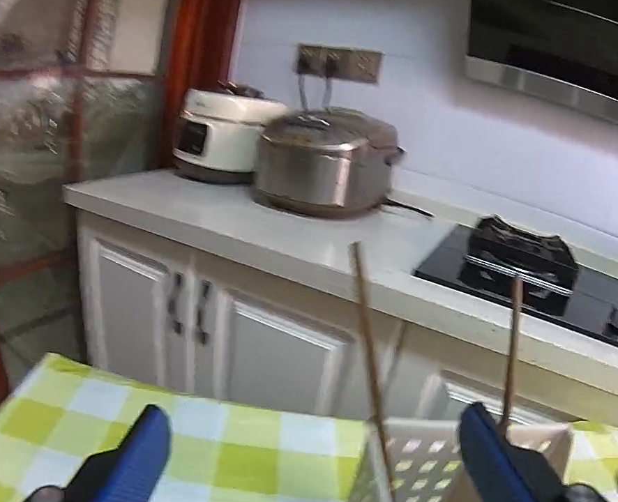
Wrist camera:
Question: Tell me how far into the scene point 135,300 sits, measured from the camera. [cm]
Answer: Approx. 86.3 centimetres

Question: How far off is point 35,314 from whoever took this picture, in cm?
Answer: Approx. 102.8 centimetres

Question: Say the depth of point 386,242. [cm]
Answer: Approx. 77.2 centimetres

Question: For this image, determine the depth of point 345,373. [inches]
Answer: Approx. 26.2 inches

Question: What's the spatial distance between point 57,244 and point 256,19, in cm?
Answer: Approx. 89.7 centimetres

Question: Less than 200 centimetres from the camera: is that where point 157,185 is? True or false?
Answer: True

